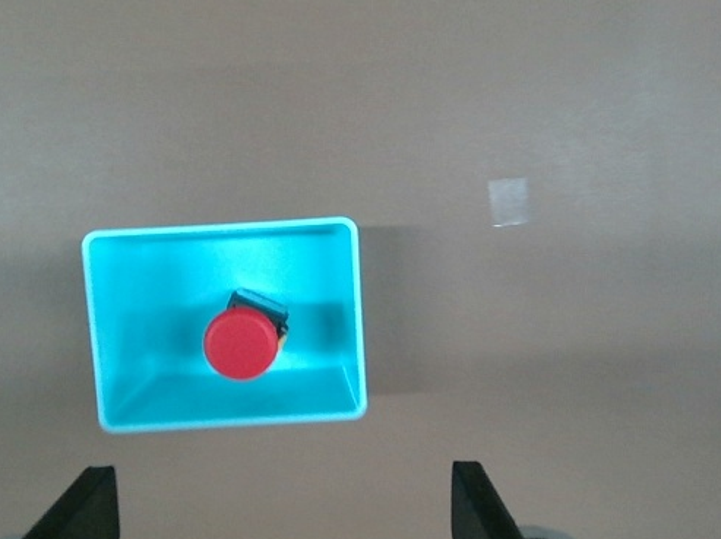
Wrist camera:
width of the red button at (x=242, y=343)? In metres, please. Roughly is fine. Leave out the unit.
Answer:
0.04
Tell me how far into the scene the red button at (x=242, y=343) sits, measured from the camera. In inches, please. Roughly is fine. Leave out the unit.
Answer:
12
